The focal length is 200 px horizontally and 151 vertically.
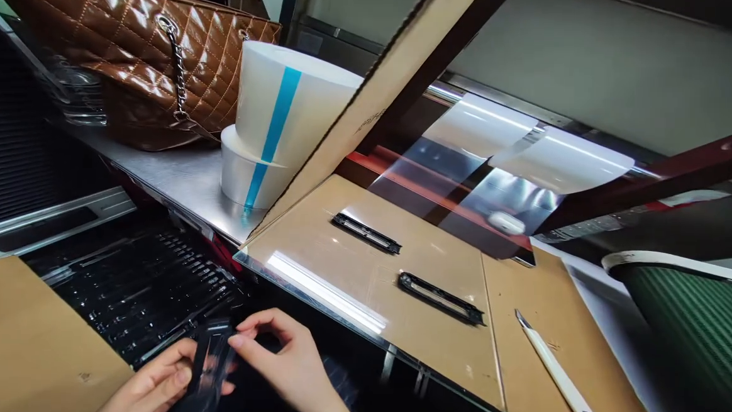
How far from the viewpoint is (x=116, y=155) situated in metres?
0.20

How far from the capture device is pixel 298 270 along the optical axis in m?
0.95

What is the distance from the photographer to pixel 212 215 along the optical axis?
0.23 meters

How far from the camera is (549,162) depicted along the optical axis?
0.41m

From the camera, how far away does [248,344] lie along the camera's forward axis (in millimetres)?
151

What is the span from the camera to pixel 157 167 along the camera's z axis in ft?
0.72

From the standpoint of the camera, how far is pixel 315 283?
0.96 metres

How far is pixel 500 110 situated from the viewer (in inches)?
14.62

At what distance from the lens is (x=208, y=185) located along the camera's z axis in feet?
0.83
